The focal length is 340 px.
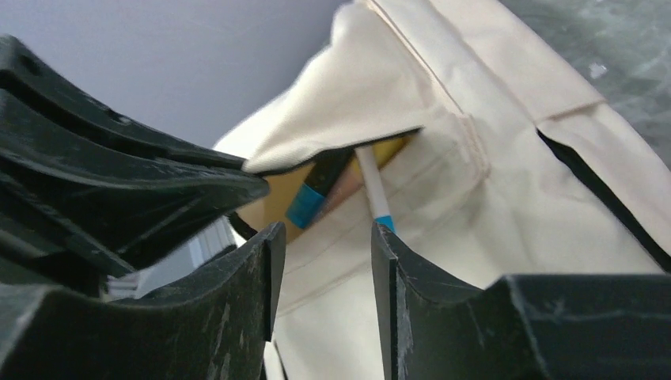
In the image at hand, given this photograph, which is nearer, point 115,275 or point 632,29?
point 115,275

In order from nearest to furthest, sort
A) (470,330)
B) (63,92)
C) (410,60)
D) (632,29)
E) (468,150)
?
(470,330) < (63,92) < (468,150) < (410,60) < (632,29)

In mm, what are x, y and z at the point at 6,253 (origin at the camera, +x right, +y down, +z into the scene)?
(-115, 22, 116)

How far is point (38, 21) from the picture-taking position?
1.197ft

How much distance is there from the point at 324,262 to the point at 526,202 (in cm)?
14.5

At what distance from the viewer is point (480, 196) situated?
0.202 metres

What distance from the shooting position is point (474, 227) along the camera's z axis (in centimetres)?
21.0

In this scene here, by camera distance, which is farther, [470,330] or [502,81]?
[502,81]

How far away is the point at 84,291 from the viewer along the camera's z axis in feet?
0.479

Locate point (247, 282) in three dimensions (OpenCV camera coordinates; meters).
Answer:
(-0.026, 0.026, 0.095)

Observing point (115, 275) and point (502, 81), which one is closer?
point (115, 275)

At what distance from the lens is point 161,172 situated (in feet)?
0.482

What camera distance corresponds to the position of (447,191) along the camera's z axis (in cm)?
21.7

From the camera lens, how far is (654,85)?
24.2cm

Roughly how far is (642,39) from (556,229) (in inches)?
7.43

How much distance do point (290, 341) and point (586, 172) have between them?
236 mm

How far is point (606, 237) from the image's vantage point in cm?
16.3

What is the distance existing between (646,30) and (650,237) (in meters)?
0.194

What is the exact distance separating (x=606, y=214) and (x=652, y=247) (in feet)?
0.072

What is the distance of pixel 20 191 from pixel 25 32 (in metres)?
0.386

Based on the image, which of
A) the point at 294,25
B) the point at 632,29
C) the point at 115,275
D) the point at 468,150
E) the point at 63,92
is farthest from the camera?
the point at 294,25

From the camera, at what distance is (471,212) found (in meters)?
0.209

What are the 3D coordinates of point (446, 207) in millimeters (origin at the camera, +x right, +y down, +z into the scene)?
(68, 13, 221)
